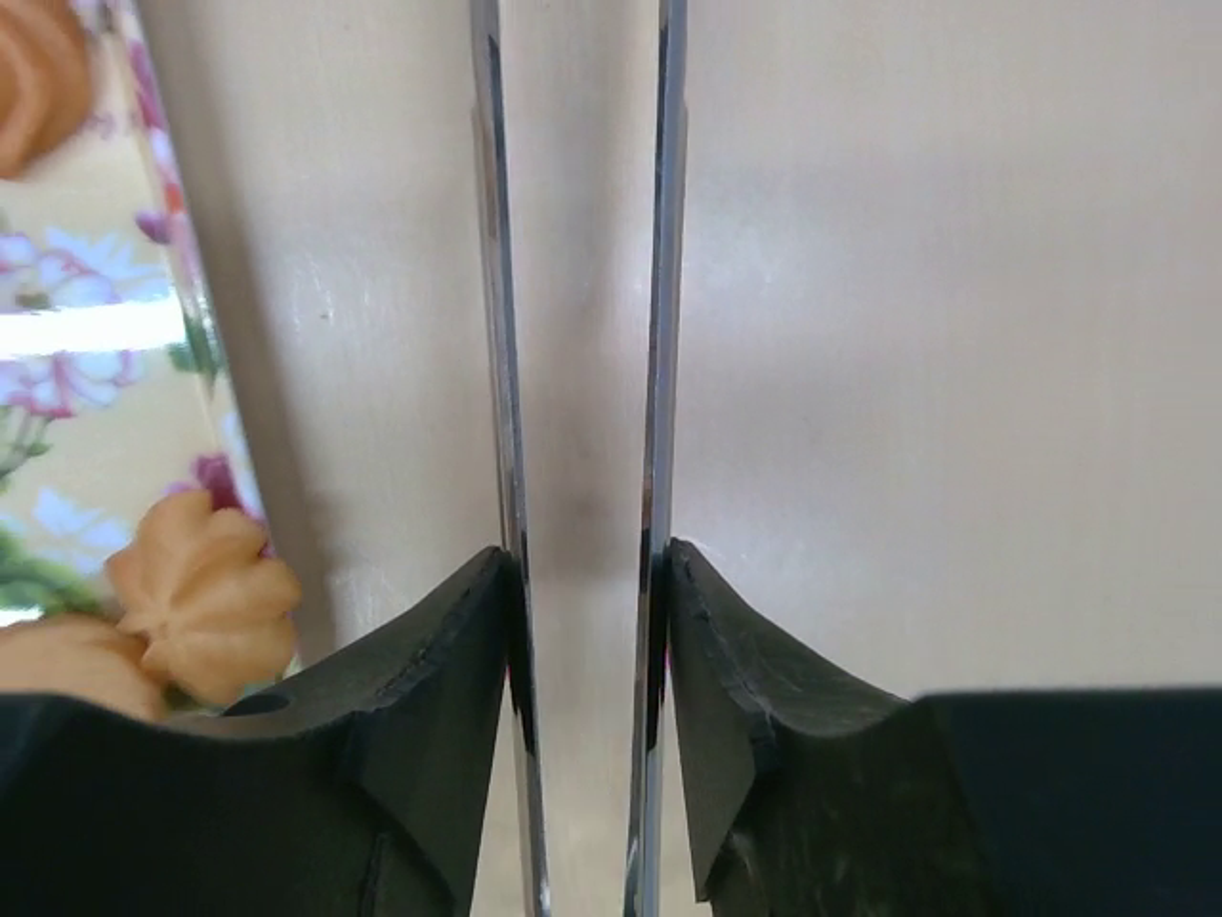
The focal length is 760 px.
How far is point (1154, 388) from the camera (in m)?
0.19
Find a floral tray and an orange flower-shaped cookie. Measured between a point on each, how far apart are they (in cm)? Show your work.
Floral tray: at (117, 400), depth ≈ 15.4 cm
Orange flower-shaped cookie: at (210, 602), depth ≈ 14.7 cm
Gap in the image plane ≈ 4.7 cm
Depth gap = 15.4 − 14.7 = 0.7 cm
Straight-line distance = √(gap in the image plane² + depth gap²) = √(4.7² + 0.7²) = 4.8 cm
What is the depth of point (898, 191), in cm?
17.2
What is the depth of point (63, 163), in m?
0.14
